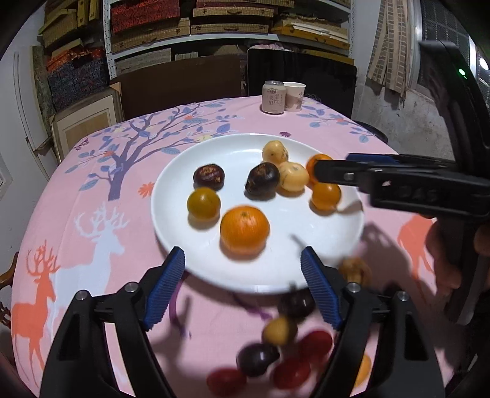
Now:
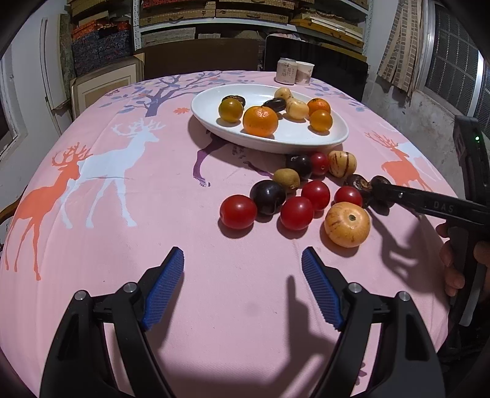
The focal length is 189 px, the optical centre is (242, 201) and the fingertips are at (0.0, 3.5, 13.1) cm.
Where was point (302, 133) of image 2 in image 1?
[301, 223]
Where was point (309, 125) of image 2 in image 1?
[310, 198]
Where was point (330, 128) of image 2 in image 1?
[337, 205]
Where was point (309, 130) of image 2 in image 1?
[311, 210]
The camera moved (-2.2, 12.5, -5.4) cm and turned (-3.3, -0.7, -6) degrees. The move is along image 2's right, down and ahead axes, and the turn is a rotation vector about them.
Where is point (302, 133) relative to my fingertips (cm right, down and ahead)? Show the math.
In image 1: (301, 223)
Lens distortion: too large to triangulate
Estimated depth ≈ 27.2 cm
Right of the camera ≈ 9.4 cm
Down from the camera ≈ -10.7 cm
From the fingertips = (right, down, depth) − fingertips = (9.4, -10.7, 27.2) − (0.0, 3.5, 13.1) = (9.4, -14.2, 14.1) cm
Would the fingertips close on that exact spot? no
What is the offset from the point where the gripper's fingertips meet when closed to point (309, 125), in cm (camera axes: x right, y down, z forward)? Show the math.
In image 1: (310, 198)
Lens distortion: too large to triangulate
Estimated depth ≈ 29.7 cm
Right of the camera ≈ 11.8 cm
Down from the camera ≈ -13.5 cm
From the fingertips = (right, down, depth) − fingertips = (11.8, -13.5, 29.7) − (0.0, 3.5, 13.1) = (11.8, -17.0, 16.6) cm
Would the fingertips close on that exact spot? no
